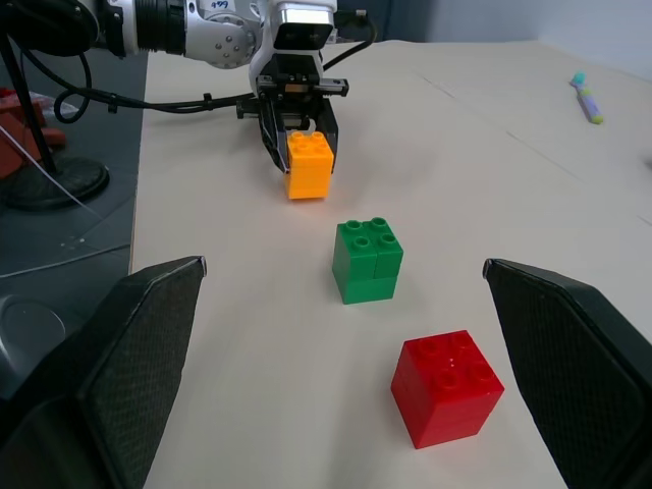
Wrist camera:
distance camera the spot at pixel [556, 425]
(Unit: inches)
2.8 in
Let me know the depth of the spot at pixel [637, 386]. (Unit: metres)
0.057 m
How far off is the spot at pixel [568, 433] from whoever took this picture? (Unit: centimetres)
6.9 cm
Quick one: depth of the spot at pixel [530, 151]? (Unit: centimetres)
43.0 cm
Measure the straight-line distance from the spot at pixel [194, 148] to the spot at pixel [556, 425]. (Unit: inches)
14.6 in
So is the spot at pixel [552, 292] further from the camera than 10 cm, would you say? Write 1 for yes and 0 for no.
0
